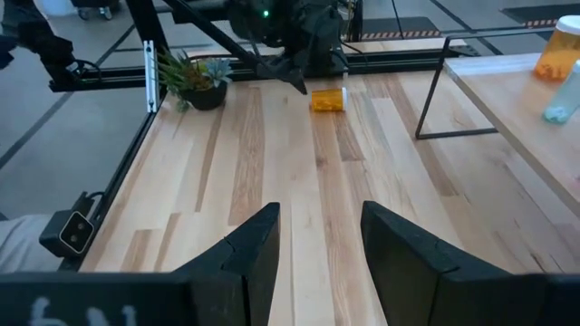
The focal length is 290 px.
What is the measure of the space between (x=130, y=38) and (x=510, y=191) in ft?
11.527

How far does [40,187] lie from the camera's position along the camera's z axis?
1586mm

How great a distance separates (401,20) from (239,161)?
3.271 metres

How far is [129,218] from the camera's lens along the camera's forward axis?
0.428m

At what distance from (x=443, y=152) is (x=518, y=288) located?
514mm

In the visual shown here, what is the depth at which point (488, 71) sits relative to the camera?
1.288 feet

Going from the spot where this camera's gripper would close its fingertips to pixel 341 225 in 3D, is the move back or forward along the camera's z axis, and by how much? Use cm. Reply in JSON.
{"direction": "forward", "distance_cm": 29.8}

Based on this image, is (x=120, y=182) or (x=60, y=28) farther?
(x=60, y=28)

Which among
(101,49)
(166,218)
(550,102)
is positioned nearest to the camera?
(550,102)

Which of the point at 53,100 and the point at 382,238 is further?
the point at 53,100

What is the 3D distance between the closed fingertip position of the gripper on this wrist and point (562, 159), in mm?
295

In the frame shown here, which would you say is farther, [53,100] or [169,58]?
[53,100]

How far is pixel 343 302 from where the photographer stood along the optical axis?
0.334 meters

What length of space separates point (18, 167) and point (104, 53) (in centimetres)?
150.1

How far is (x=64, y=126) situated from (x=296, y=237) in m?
2.256

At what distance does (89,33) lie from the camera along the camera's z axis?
3139 mm

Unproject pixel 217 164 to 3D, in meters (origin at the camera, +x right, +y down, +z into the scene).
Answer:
(-0.130, -0.001, 0.502)

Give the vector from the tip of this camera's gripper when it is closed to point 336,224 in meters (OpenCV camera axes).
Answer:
(0.049, 0.064, 0.300)

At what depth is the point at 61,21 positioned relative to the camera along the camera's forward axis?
135.37 inches

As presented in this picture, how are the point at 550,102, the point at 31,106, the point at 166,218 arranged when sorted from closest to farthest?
the point at 550,102
the point at 166,218
the point at 31,106

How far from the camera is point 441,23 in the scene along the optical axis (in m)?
3.016

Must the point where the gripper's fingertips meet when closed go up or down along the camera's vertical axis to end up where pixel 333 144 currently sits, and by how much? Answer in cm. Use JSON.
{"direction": "up", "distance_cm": 5.5}

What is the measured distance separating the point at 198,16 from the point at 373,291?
59.7 cm

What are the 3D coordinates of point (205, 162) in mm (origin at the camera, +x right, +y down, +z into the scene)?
(-153, -4, 507)

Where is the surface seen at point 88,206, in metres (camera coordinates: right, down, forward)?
(-0.292, 0.059, 0.412)

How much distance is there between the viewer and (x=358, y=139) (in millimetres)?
531

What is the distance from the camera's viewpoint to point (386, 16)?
318.8cm
